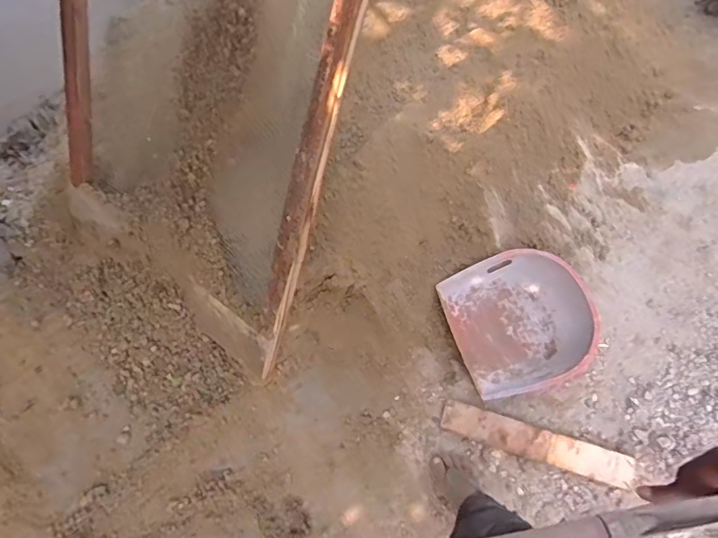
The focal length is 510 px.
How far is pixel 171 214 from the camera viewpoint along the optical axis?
142.8cm

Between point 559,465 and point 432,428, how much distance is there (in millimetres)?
358

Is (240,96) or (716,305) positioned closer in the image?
(240,96)

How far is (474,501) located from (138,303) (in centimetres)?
111.4

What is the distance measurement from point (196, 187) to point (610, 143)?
4.748 ft

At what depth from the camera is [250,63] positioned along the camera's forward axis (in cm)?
119.7

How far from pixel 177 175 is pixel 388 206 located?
2.013 feet

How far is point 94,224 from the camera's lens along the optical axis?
1.65m

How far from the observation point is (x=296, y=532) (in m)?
1.36

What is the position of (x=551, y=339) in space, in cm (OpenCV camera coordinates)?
(60.2, 22.0, 157.9)

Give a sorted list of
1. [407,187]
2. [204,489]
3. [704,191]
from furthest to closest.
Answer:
[704,191], [407,187], [204,489]

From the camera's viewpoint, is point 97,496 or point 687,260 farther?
point 687,260

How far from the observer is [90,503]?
52.31 inches

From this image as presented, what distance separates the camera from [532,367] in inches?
60.56

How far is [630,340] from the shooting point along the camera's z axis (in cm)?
157.8

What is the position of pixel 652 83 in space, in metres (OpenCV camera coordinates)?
(1.141, -0.722, 1.962)

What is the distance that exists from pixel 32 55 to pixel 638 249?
7.358 feet

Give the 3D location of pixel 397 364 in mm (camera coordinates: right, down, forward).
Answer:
(117, 289, 1530)

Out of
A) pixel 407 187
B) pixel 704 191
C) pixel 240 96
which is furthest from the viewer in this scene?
pixel 704 191

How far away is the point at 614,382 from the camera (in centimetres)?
152.3

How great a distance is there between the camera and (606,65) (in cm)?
187.8

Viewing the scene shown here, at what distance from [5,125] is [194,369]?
3.953ft
